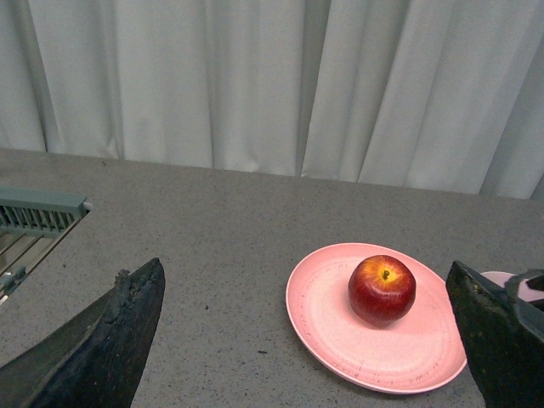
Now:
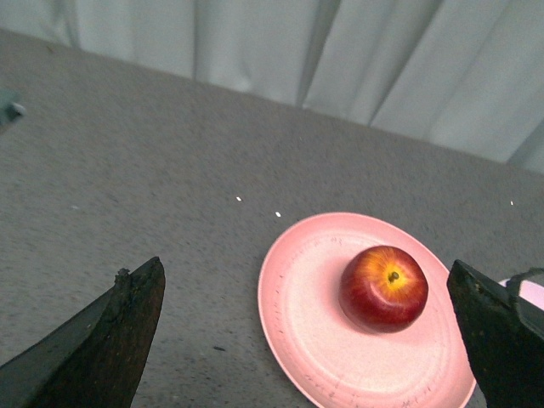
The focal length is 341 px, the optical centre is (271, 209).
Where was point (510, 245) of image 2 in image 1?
[492, 254]
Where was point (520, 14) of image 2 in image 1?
[445, 85]
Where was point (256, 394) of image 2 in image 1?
[296, 381]
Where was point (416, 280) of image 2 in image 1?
[404, 274]
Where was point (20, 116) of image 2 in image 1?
[90, 211]
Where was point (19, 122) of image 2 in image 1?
[89, 214]
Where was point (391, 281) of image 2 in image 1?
[385, 278]
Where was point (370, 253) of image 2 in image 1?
[365, 261]
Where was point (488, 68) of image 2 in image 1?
[436, 124]
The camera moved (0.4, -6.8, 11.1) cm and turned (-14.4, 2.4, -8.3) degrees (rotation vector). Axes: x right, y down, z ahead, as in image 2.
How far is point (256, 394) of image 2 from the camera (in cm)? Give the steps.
In image 1: (296, 381)
Lens distortion: small
With the camera's turn undone = (296, 381) rotated by (14.4, -2.4, 8.3) degrees = (263, 285)
Parallax in y = 285 - 394 = -109 px
Pixels from centre = 285 - 209 = 76 px
Depth = (focal length * move down - pixels from centre * move ahead) / parallax = (341 * (-6.8) - 76 * 11.1) / (-109) = (-2318.8 - 843.6) / (-109) = -3162.4 / (-109) = 29.0 cm
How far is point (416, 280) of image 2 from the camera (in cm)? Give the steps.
In image 1: (404, 274)
Lens distortion: small
With the camera's turn undone = (404, 274) rotated by (14.4, -2.4, 8.3) degrees = (381, 204)
Parallax in y = 204 - 280 = -76 px
Pixels from centre = 204 - 209 = -5 px
Depth = (focal length * move down - pixels from centre * move ahead) / parallax = (341 * (-6.8) - (-5) * 11.1) / (-76) = (-2318.8 - (-55.5)) / (-76) = -2263.3 / (-76) = 29.8 cm
